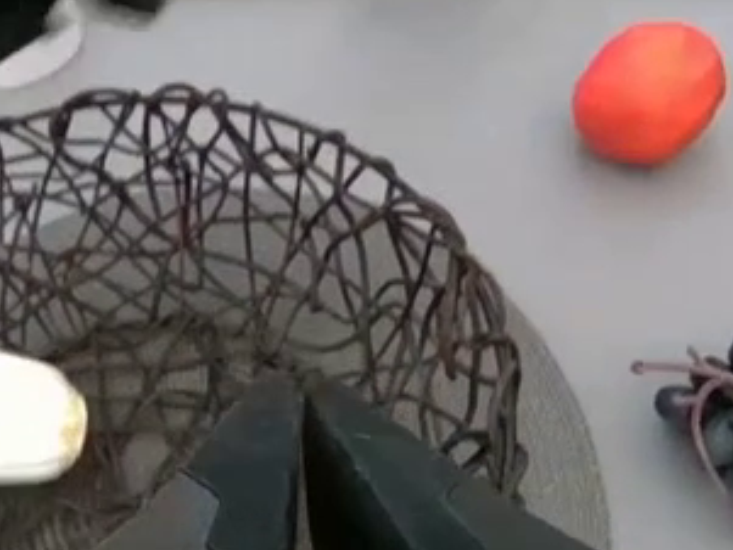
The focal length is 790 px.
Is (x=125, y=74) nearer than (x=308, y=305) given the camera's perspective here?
No

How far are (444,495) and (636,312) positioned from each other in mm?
361

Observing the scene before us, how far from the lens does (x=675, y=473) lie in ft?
1.185

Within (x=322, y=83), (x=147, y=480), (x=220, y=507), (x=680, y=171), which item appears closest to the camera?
(x=220, y=507)

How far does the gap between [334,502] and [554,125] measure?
1.442 feet

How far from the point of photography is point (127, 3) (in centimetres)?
24.1

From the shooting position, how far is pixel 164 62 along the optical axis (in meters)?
0.554

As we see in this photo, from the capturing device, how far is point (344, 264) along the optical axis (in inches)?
14.84

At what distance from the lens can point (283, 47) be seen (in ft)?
1.833

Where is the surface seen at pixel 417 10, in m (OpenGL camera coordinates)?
(0.034, 0.187, -0.575)

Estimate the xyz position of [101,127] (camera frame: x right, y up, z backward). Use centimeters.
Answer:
(-14.3, 8.0, -41.1)

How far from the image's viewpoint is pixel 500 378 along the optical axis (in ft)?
0.880

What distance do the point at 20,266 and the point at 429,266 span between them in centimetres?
20.8

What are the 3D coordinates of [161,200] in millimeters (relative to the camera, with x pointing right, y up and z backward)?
(-104, 38, -393)

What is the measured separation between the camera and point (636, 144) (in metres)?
0.445

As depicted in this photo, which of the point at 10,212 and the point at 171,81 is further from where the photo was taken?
the point at 171,81

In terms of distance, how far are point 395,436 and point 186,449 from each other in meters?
0.293

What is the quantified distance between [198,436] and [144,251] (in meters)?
0.101

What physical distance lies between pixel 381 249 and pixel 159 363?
0.125 m

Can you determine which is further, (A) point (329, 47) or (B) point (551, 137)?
(A) point (329, 47)

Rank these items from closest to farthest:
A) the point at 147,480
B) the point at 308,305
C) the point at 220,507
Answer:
the point at 220,507 → the point at 147,480 → the point at 308,305

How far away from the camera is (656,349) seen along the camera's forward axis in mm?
400

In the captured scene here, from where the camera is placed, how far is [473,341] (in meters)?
0.281
